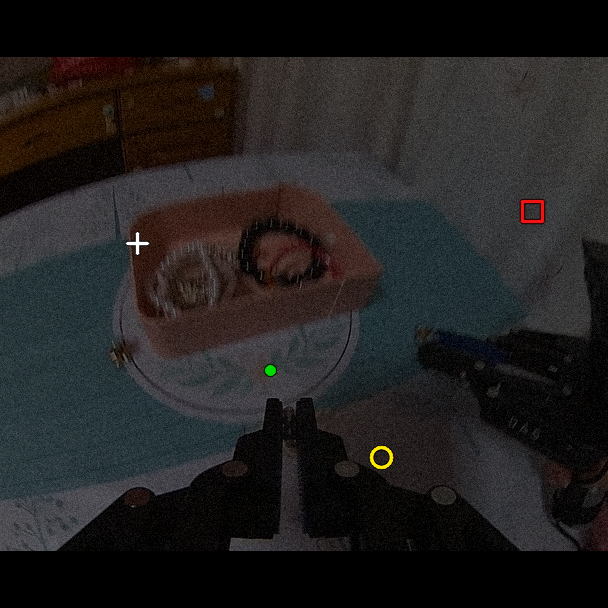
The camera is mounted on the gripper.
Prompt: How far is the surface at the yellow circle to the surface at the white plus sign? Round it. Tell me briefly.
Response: About 24 cm.

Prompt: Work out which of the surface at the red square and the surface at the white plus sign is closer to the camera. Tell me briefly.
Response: The surface at the white plus sign is closer.

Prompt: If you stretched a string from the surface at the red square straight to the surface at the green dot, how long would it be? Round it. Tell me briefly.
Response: Best guess: 36 cm.

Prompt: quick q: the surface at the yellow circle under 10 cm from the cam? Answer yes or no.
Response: no

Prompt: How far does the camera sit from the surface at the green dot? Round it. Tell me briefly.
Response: It's 22 cm away.

